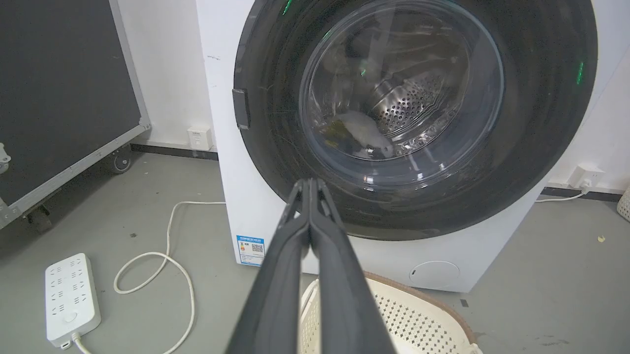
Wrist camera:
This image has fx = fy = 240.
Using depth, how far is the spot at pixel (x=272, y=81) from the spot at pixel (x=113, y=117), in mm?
~868 millimeters
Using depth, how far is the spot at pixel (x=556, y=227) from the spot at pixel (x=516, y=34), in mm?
~942 millimeters
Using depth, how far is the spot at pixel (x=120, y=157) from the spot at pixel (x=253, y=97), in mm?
~965 millimeters
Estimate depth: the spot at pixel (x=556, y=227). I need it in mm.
~846 millimeters
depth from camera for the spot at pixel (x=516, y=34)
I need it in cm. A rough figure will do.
~29 centimeters
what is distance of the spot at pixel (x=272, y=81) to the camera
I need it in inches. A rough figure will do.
~14 inches
